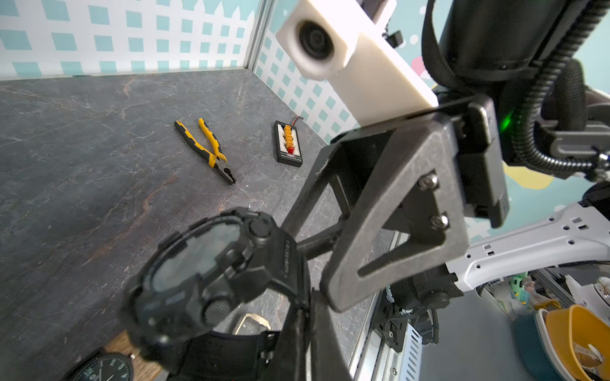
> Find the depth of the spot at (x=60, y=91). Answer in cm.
Approximately 37.9 cm
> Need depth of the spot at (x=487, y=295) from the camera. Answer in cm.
Approximately 63.4 cm
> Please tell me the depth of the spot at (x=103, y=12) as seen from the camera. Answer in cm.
Approximately 41.6 cm
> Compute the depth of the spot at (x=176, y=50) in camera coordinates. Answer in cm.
Approximately 57.1 cm
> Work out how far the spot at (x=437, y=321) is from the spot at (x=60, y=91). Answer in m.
Approximately 0.849 m
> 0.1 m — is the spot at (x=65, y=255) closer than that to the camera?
No
